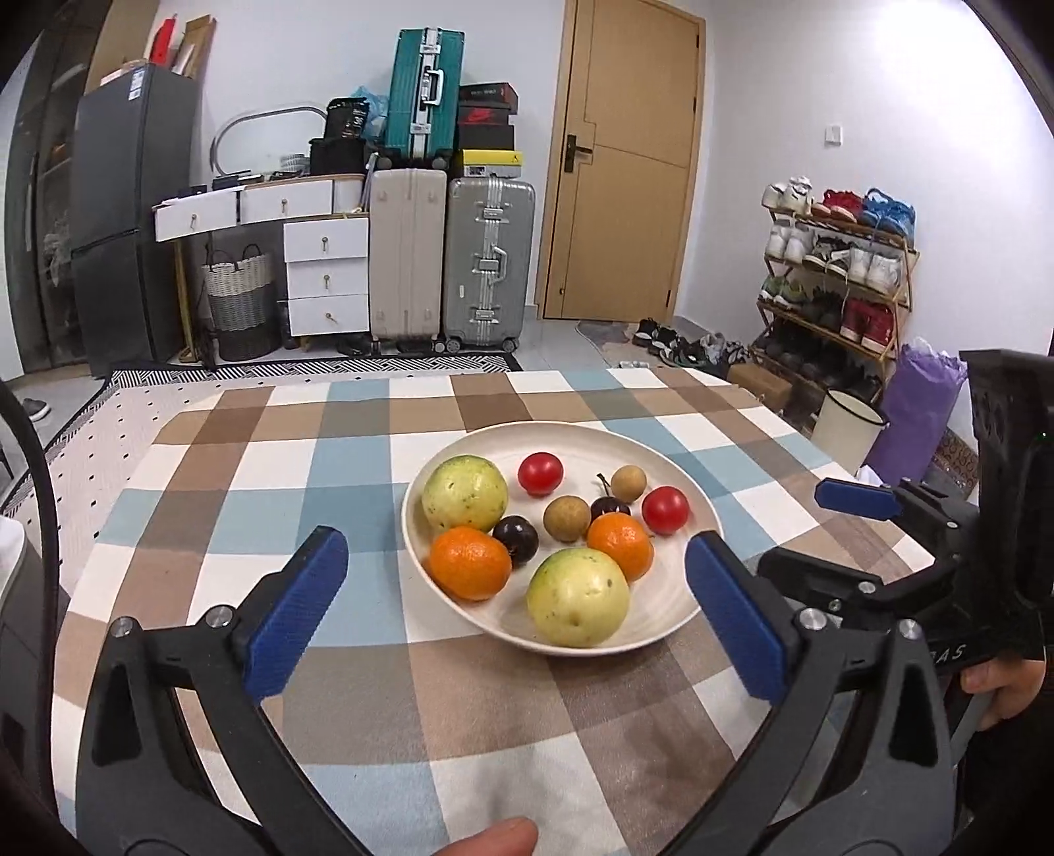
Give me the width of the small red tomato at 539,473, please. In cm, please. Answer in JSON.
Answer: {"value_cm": 3.0}
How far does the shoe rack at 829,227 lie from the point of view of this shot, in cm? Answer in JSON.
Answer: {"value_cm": 109.1}
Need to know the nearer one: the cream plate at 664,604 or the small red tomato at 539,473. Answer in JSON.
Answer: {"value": "cream plate"}
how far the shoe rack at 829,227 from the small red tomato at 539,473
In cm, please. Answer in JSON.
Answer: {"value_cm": 164.4}
